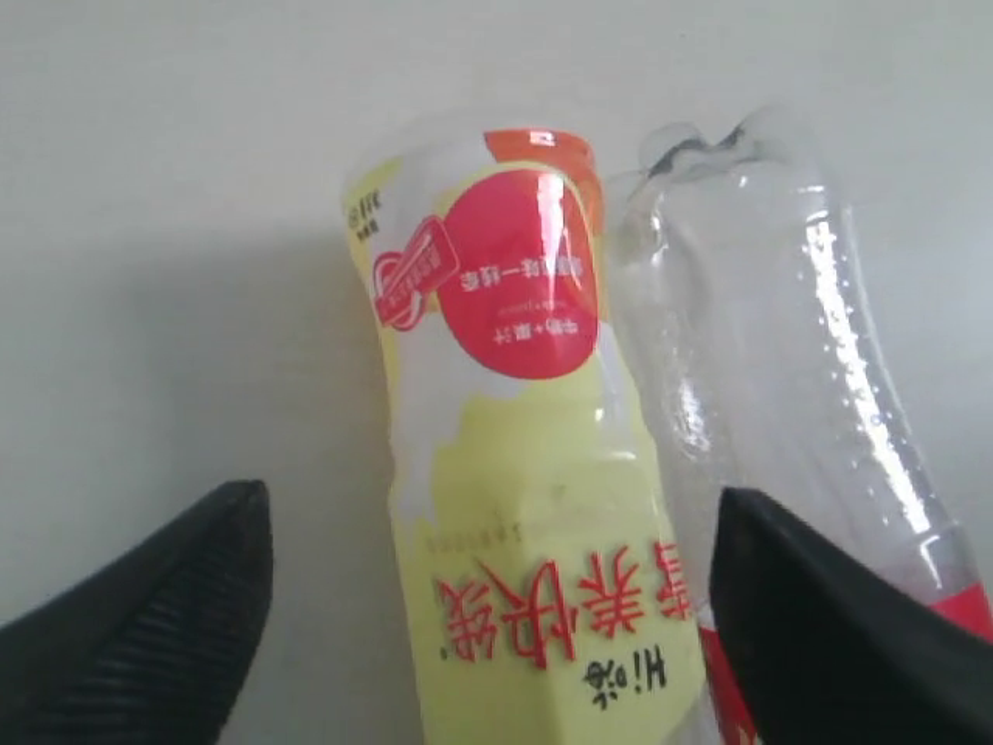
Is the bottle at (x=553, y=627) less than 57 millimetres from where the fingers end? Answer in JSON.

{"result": true}

